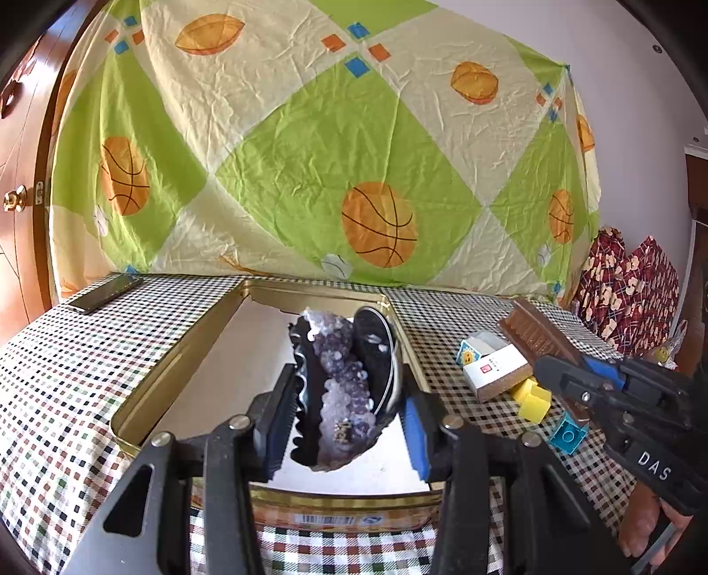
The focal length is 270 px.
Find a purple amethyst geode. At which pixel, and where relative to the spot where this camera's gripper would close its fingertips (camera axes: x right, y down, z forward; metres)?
(342, 389), offset (-0.001, -0.003, -0.037)

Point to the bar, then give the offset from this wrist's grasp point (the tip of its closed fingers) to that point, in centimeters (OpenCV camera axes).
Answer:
[537, 336], offset (11.1, -1.5, -0.3)

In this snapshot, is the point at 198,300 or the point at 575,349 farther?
the point at 198,300

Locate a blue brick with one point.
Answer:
(566,436)

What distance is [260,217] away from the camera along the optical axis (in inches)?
17.80

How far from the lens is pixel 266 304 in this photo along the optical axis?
1.196 ft

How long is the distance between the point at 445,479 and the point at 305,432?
0.050 meters

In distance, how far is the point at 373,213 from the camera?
1.549 feet

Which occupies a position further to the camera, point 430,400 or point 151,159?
point 151,159

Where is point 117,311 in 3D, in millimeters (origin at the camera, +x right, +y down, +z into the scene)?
(-339, 14, 295)

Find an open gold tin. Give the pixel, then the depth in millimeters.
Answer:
[185, 354], 199 millimeters

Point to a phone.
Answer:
(103, 294)

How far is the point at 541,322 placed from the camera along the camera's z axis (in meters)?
0.126

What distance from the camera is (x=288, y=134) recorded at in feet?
1.274

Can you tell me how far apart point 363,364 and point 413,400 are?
0.024 m

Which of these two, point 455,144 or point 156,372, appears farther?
point 455,144

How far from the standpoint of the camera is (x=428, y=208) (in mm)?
487

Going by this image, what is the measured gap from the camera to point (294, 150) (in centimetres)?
40.3

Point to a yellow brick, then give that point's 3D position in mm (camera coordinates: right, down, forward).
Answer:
(533, 400), at (187, 99, 210)

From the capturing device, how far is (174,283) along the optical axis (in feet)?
1.407

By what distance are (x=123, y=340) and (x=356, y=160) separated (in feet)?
1.482

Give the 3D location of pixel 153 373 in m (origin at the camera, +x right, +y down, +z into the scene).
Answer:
(-0.133, 0.049, 0.148)

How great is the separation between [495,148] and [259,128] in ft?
1.603
